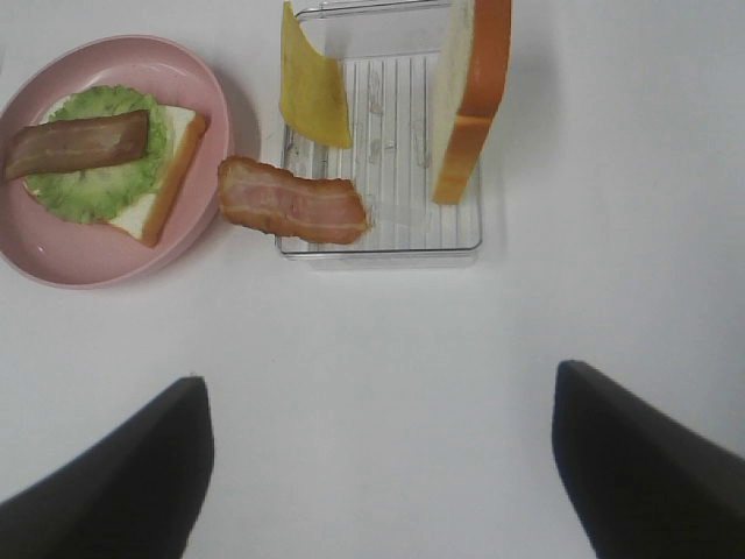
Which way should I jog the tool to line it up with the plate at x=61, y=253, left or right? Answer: It's left for the plate at x=61, y=253.
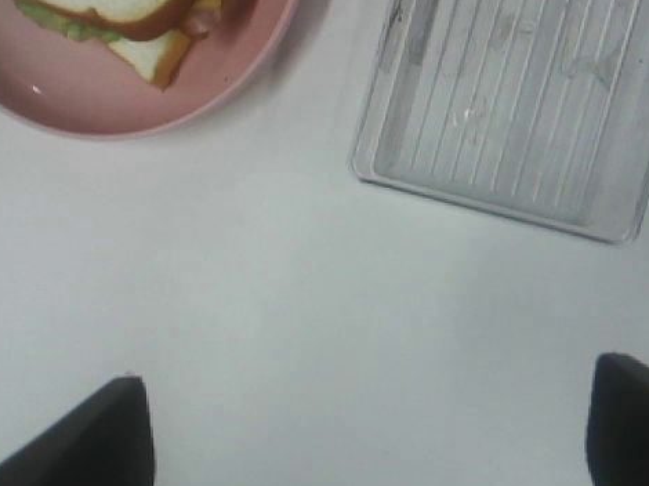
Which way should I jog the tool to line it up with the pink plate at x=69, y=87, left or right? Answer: It's left for the pink plate at x=69, y=87.
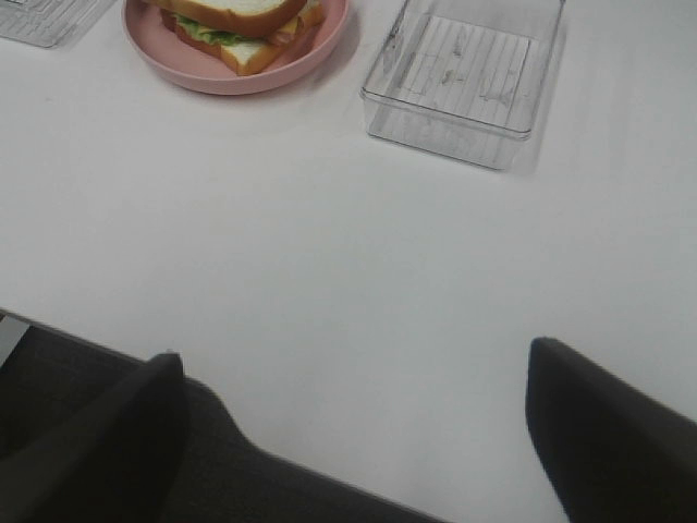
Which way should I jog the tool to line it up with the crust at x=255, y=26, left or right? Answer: It's left for the crust at x=255, y=26.
